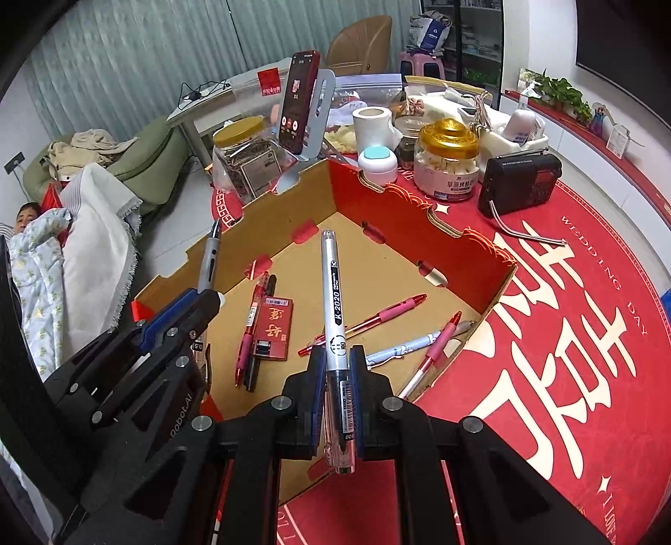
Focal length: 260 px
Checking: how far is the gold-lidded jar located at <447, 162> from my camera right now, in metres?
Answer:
0.293 m
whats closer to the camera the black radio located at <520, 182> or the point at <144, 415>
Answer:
the point at <144, 415>
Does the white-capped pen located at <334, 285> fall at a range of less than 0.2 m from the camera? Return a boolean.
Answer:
true
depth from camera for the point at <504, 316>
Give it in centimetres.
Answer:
23.7 cm
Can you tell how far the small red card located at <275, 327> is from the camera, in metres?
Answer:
0.254 m
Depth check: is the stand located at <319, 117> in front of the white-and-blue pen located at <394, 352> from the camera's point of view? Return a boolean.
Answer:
false
